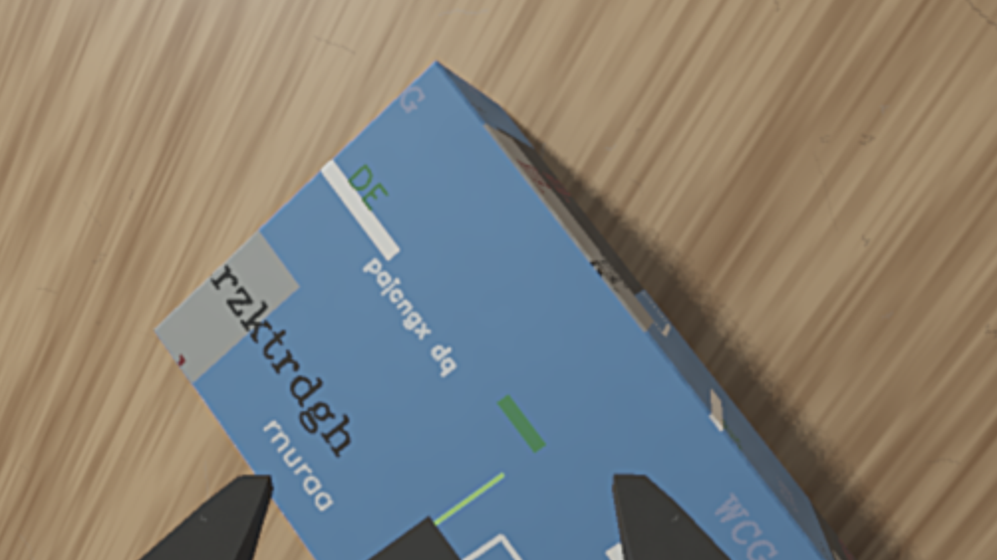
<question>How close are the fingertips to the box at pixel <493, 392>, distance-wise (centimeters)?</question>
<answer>6.9 centimeters.</answer>
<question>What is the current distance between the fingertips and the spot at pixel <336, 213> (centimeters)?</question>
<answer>10.1 centimeters.</answer>
